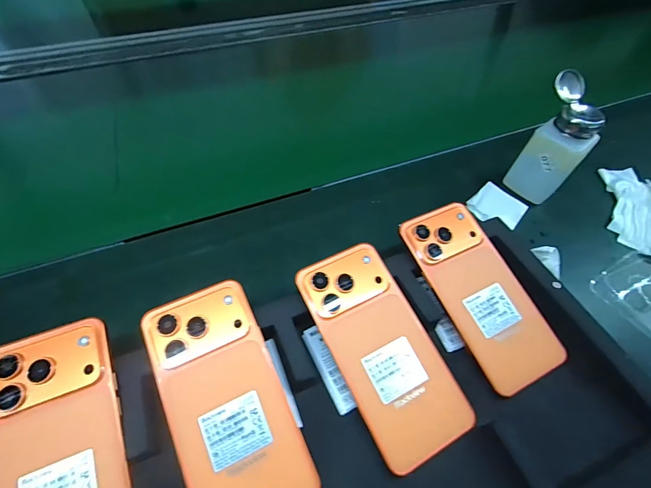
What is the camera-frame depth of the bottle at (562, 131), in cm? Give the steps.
Opposite edges: (582, 76), (520, 197)
Real size parallel to the image plane: about 15.1 cm
Apparent size = sqrt((582 - 520)^2 + (197 - 76)^2) = 136 px
Focal length: about 330 px
Depth = focal length * real size / apparent size = 330 * 15.1 / 136 = 36.6 cm
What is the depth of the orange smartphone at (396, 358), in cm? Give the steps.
Opposite edges: (333, 255), (438, 453)
Real size parallel to the image plane: about 17.5 cm
Apparent size = sqrt((438 - 333)^2 + (453 - 255)^2) = 224 px
Depth = focal length * real size / apparent size = 330 * 17.5 / 224 = 25.8 cm
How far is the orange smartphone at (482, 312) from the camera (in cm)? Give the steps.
Opposite edges: (428, 212), (535, 381)
Real size parallel to the image plane: about 17.5 cm
Apparent size = sqrt((535 - 428)^2 + (381 - 212)^2) = 200 px
Depth = focal length * real size / apparent size = 330 * 17.5 / 200 = 28.9 cm
